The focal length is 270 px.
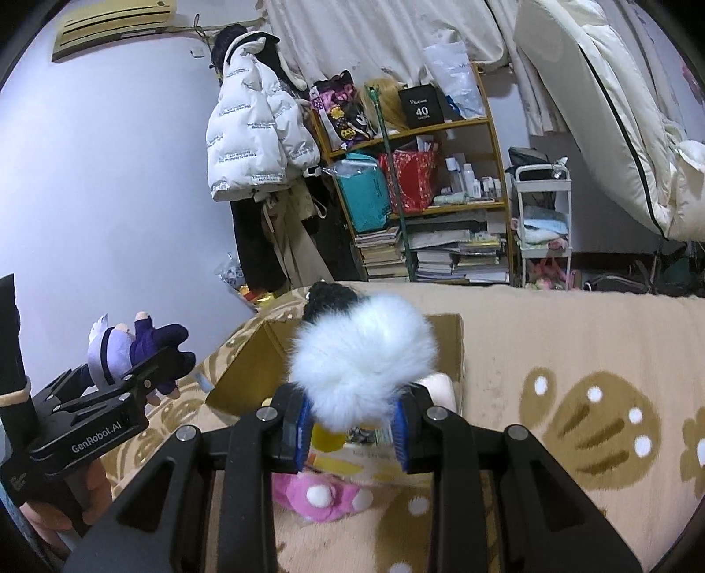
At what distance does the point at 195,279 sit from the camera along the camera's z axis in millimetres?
1156

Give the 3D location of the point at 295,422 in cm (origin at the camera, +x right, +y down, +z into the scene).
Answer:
(-1.7, 4.0, 7.7)

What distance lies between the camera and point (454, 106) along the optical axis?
0.768m

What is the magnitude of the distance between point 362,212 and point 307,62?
83.9 centimetres

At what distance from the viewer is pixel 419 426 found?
7.5 cm

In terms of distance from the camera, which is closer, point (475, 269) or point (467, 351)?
point (467, 351)

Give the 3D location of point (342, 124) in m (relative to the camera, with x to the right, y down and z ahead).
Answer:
(-0.036, -0.668, 0.936)

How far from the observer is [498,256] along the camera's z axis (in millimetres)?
998

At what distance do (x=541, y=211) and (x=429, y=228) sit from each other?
0.478 meters

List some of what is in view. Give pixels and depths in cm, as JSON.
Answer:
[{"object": "white fluffy pompom", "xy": [364, 357], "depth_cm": 8.7}]

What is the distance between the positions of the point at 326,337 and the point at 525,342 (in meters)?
0.344

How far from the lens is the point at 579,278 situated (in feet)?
3.060

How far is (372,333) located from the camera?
9.0 centimetres

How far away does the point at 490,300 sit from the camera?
1.402ft

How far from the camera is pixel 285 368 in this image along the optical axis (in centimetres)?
37.2

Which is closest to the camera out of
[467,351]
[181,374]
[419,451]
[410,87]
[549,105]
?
[419,451]

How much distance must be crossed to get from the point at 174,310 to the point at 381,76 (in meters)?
1.425

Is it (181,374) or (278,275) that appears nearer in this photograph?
(181,374)
